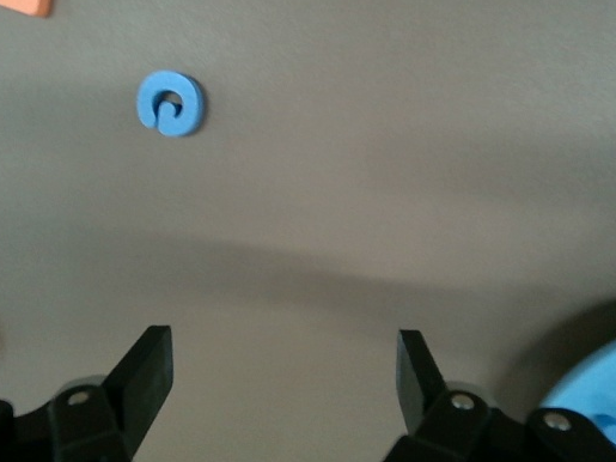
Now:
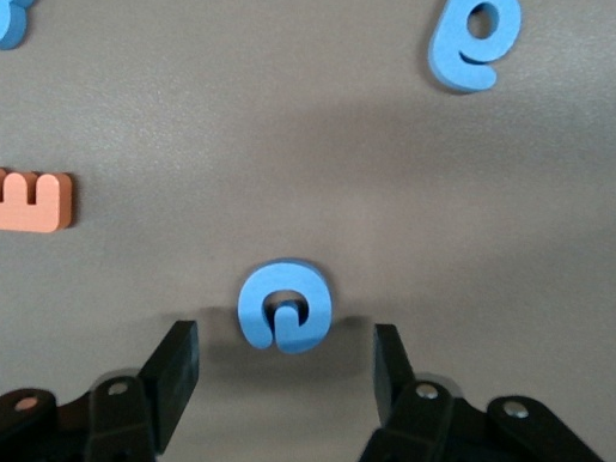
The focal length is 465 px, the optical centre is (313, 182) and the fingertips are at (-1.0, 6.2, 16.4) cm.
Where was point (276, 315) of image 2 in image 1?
[161, 107]
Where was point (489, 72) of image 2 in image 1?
out of view
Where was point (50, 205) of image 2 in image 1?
out of view
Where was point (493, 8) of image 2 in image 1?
out of view
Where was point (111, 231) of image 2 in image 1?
[75, 27]
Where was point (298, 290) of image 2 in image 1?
[179, 93]
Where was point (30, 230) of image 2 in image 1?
[18, 10]
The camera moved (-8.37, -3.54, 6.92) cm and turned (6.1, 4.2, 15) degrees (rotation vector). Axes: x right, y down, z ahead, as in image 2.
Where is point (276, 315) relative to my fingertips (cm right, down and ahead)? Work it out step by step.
Match in image 1: (161, 107)
Lens distortion: small
With the camera's turn undone = (161, 107) rotated by (-6.1, -4.2, -15) degrees = (116, 202)
Disparity in x = 116 - 276 = -160 px
Pixels from centre = 116 - 313 = -197 px
Depth = (focal length * move right - pixels from centre * move ahead) / disparity = (465 * (-8.37) - (-197) * 6.92) / (-160) = (-3892.05 - (-1363.24)) / (-160) = -2528.81 / (-160) = 15.8 cm
Right of the camera = (x - centre x) * depth / focal length = (276 - 313) * 15.8 / 465 = -1.3 cm
Down from the camera = (y - centre y) * depth / focal length = (315 - 182) * 15.8 / 465 = 4.5 cm
Offset = (right, down, depth) - fingertips = (-1.3, 4.5, 15.8) - (-1.0, 6.2, 16.4) = (-0.3, -1.7, -0.6) cm
Would the fingertips close on that exact spot? maybe
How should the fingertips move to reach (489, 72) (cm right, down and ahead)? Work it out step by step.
Match in image 1: out of view, so can't triangulate
Depth by eye ≈ 14.7 cm
Right of the camera = (x - centre x) * depth / focal length = (489 - 313) * 14.7 / 465 = 5.6 cm
Down from the camera = (y - centre y) * depth / focal length = (72 - 182) * 14.7 / 465 = -3.5 cm
Offset = (right, down, depth) - fingertips = (5.6, -3.5, 14.7) - (-1.0, 6.2, 16.4) = (6.6, -9.7, -1.7) cm
Would the fingertips close on that exact spot? no
